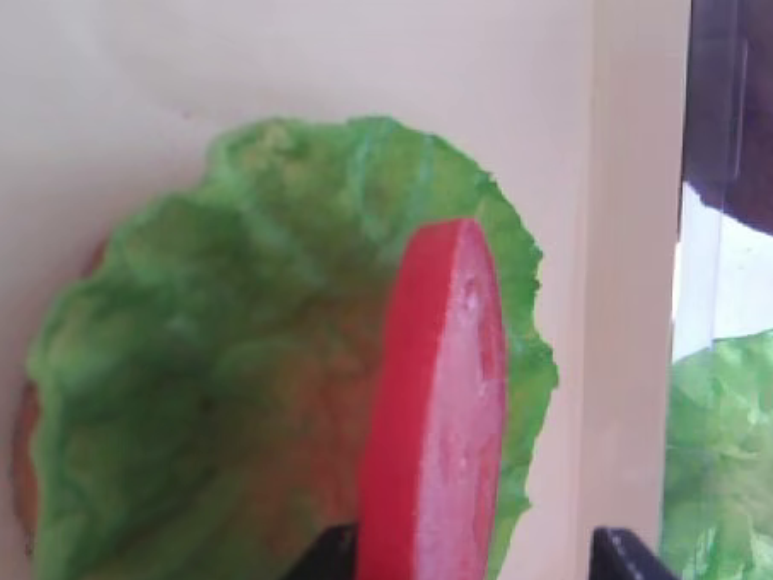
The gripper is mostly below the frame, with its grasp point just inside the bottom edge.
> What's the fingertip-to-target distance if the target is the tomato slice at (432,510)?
0.9 in
